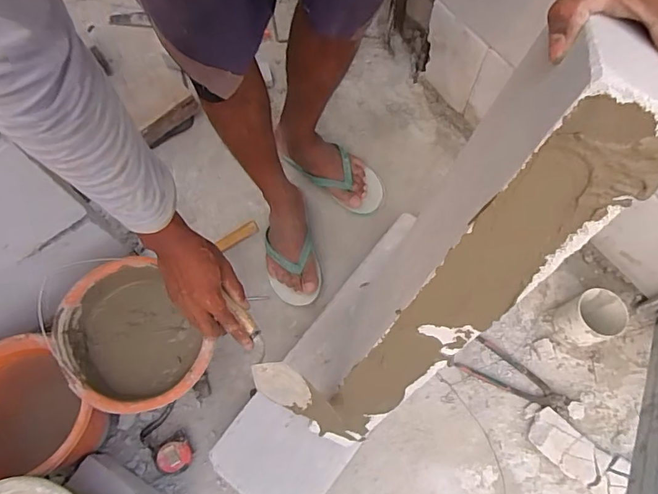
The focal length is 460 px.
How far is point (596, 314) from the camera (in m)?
0.831
